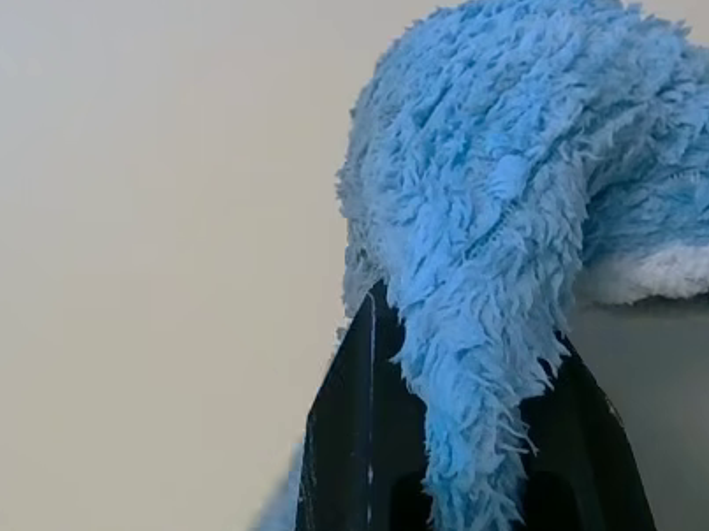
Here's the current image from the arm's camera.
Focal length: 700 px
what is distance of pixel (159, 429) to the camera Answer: 20.6 centimetres
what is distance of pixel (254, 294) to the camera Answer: 21.7 centimetres
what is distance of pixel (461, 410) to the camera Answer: 8.1 centimetres
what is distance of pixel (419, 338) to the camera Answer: 8.8 centimetres
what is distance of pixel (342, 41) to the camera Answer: 25.4 centimetres
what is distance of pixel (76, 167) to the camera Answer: 26.6 centimetres
